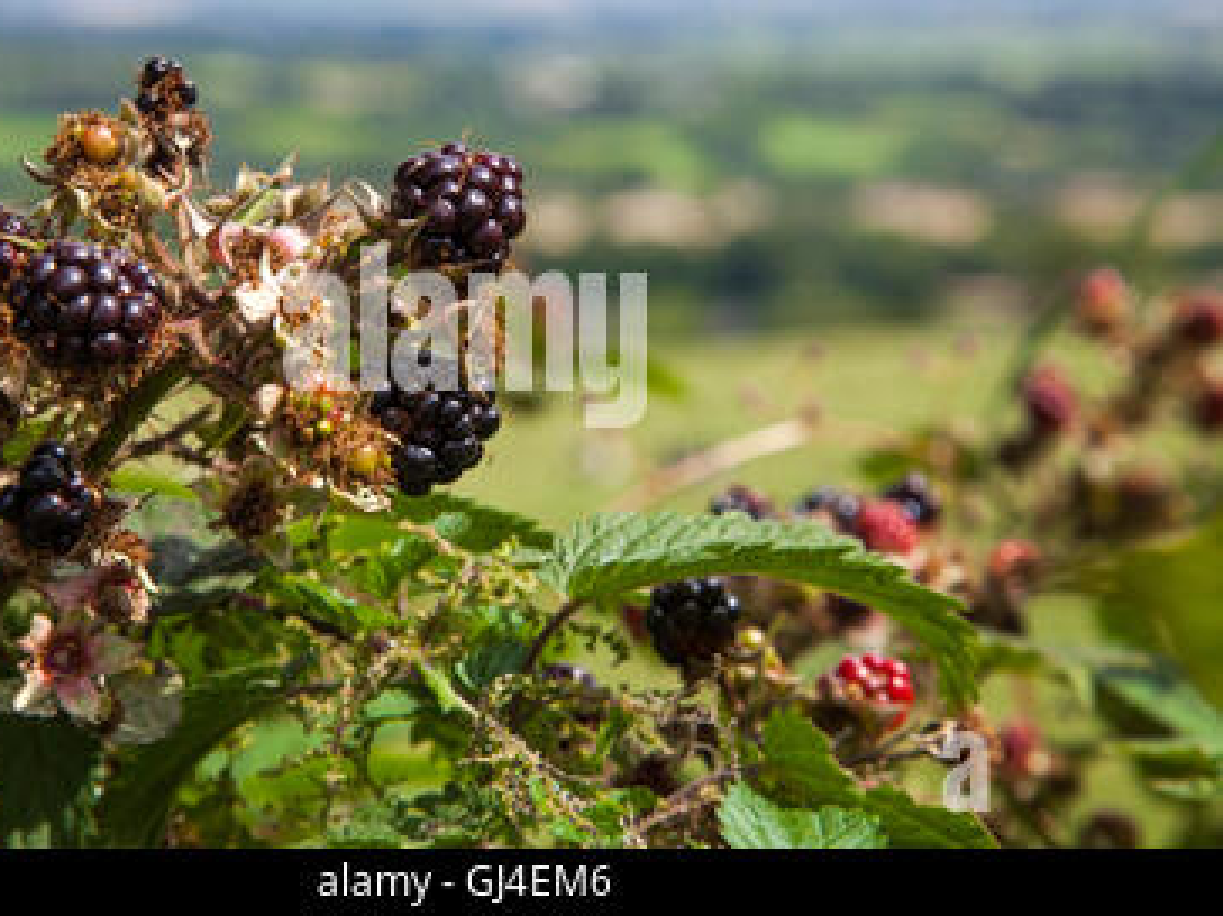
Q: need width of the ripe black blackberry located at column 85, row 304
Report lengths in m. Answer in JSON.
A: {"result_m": 0.019}
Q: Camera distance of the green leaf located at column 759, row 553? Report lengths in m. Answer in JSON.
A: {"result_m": 0.267}
